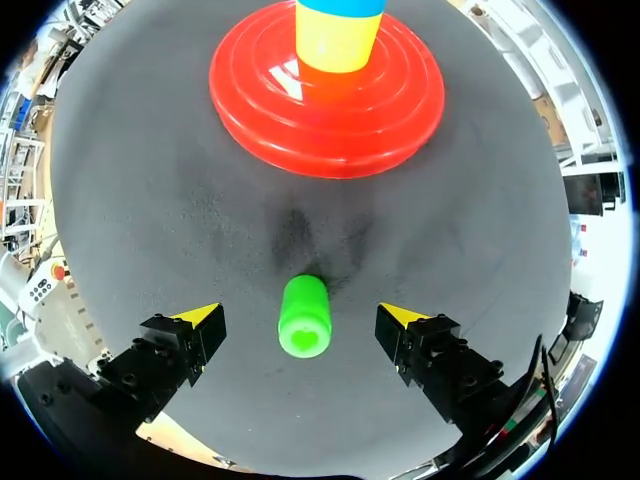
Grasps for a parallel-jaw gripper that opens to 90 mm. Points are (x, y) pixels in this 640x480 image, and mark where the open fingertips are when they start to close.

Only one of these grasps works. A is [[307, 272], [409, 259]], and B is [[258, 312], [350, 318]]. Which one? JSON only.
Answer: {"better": "B", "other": "finger_hits_object"}

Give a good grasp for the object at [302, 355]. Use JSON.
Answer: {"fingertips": [[264, 303], [346, 308]]}

